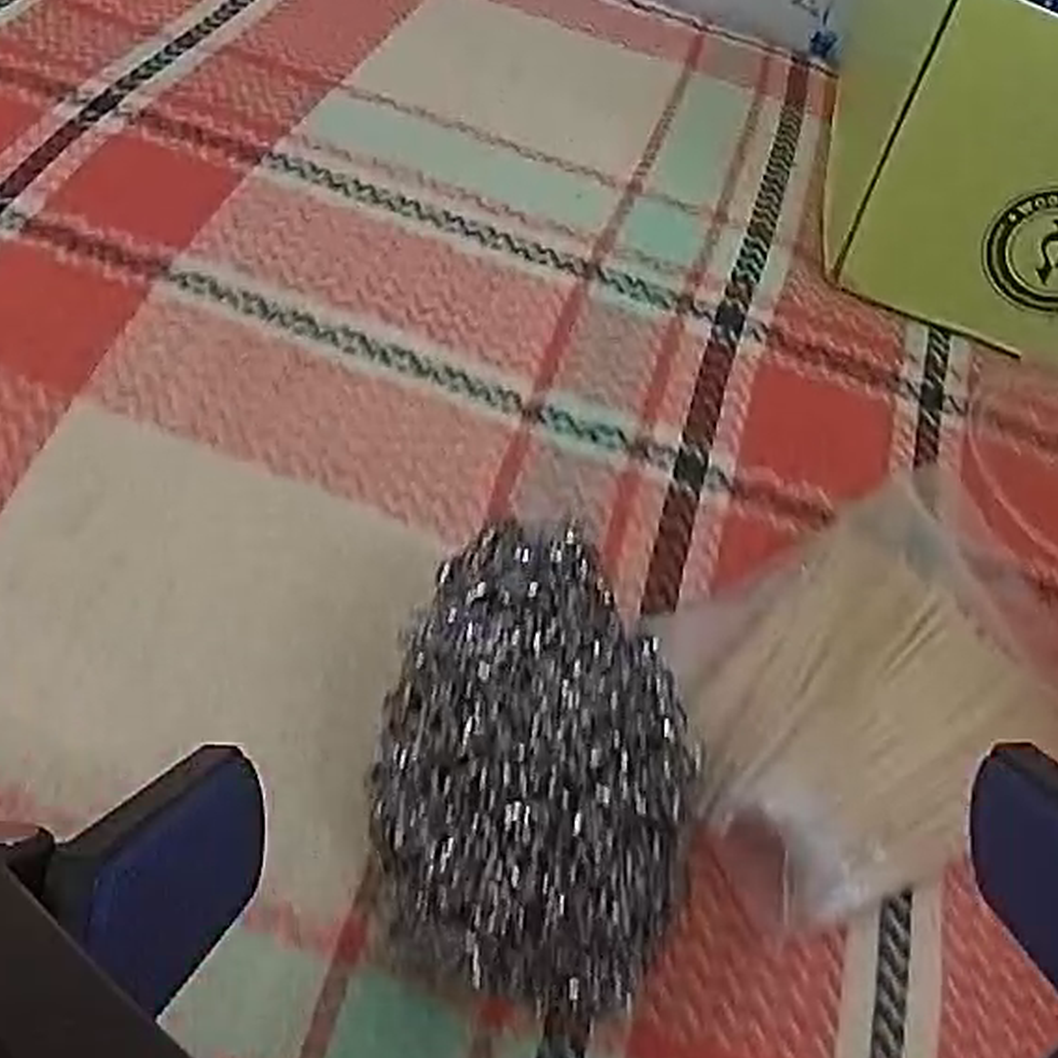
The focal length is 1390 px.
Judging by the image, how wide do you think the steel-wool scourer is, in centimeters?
Approximately 4.5 cm.
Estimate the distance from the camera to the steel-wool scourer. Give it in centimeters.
Approximately 17.5 cm.
